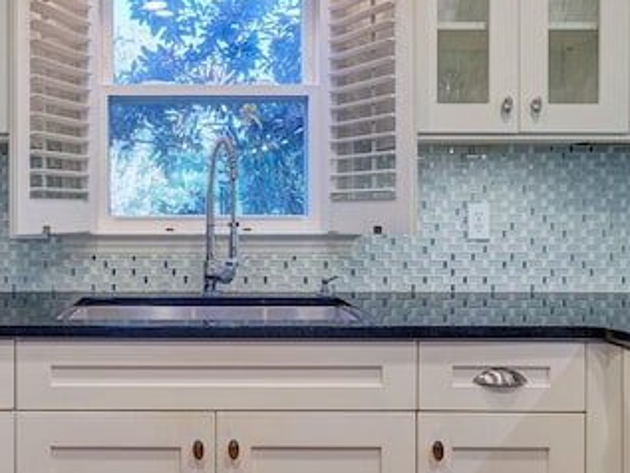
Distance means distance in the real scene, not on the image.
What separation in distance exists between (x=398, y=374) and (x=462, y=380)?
15cm

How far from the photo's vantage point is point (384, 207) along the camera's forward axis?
6.15 ft

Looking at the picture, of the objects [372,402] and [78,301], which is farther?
[78,301]

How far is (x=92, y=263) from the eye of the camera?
6.91ft

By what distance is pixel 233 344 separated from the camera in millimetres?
1585

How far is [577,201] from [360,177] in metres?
0.72

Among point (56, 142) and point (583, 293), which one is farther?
point (583, 293)

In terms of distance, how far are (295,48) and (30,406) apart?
1351 millimetres

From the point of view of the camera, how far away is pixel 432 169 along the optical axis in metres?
2.21

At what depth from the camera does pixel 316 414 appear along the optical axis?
1.61m

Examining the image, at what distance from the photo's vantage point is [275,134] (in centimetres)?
224

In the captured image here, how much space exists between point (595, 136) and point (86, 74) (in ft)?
4.69

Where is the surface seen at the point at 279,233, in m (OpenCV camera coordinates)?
(-0.12, -0.01, 2.18)

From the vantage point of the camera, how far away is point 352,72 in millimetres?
1970

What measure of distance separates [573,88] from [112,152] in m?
1.37

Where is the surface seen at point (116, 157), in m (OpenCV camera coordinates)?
(-0.64, -0.25, 2.17)

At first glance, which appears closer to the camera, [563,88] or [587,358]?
[587,358]

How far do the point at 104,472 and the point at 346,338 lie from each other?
63 cm

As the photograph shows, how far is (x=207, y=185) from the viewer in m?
2.13

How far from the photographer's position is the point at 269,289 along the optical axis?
2.17 meters

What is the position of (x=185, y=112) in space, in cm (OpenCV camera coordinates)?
(-42, -40, 220)
